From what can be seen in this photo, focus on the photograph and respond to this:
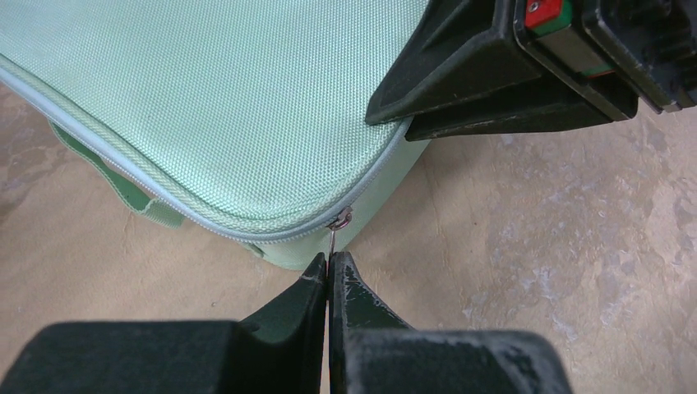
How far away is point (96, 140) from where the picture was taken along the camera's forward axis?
0.148 m

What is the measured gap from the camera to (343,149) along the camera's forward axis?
0.477 ft

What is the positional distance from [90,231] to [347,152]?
0.203 m

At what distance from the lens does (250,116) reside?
6.12 inches

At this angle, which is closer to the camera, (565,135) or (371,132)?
(371,132)

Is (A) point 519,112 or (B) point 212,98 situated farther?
(B) point 212,98

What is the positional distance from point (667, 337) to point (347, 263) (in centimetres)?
18.9

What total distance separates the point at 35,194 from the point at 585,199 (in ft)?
1.235

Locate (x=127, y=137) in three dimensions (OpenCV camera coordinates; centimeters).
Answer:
(-9.7, -2.7, 15.0)

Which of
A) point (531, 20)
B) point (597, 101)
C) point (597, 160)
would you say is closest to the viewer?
point (531, 20)

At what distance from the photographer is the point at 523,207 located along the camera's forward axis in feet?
0.730

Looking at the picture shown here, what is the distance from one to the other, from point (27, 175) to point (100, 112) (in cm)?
16.4

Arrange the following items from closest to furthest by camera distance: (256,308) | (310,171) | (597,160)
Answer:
(310,171) → (256,308) → (597,160)

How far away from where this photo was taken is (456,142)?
0.799 ft

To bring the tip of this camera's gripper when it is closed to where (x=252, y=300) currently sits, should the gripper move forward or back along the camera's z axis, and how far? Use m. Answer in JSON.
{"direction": "forward", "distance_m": 0.064}

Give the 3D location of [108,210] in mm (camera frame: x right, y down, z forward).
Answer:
(-170, 7, 242)

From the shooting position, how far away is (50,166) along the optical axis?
0.259m

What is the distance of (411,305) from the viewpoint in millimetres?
205

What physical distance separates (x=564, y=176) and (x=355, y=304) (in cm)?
19.9

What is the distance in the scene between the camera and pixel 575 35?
0.079m

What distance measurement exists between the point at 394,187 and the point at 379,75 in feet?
0.271

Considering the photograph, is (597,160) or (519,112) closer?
(519,112)

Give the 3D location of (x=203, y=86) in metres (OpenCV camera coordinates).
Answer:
(-0.070, -0.053, 0.164)

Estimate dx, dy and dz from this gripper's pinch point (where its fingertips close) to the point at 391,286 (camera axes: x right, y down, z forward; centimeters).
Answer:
(3.0, 2.6, 6.2)

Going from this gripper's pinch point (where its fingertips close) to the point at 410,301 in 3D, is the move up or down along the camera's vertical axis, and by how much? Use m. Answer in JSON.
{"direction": "down", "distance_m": 0.034}

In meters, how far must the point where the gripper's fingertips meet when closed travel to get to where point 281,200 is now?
0.034

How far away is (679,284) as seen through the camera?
19.9 cm
